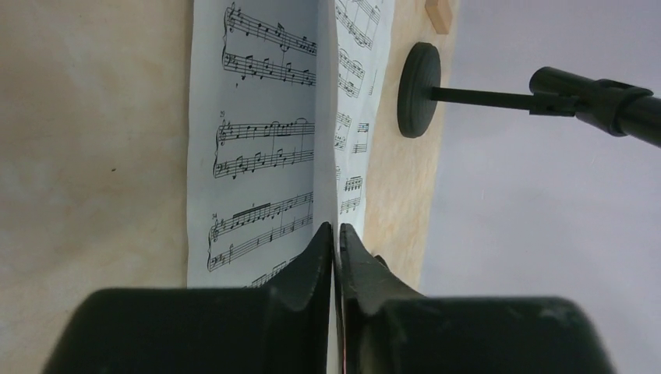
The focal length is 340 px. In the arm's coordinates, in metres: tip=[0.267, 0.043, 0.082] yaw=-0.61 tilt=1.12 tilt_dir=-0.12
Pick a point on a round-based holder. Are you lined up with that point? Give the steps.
Round-based holder: pixel (421, 73)
Spot straight below the gripper: (225, 198)
Error right in the picture ≈ 0.280 m
Error up in the picture ≈ 0.039 m
Picture right, in the arm's axes = (cos(yaw), sin(yaw)) = (cos(-0.61), sin(-0.61)) = (0.820, -0.573)
Picture up, in the arm's axes = (-sin(yaw), cos(yaw)) = (0.573, 0.820)
Move = error right · picture right + error up · picture up = 0.280 · (0.820, -0.573) + 0.039 · (0.573, 0.820) = (0.252, -0.128) m
Goal = tip + move = (0.267, 0.043) + (0.252, -0.128) = (0.519, -0.085) m
Distance to move = √(0.252² + (-0.128)²) = 0.283 m
Lined up (within 0.02 m)? 0.283 ≥ 0.02, so no
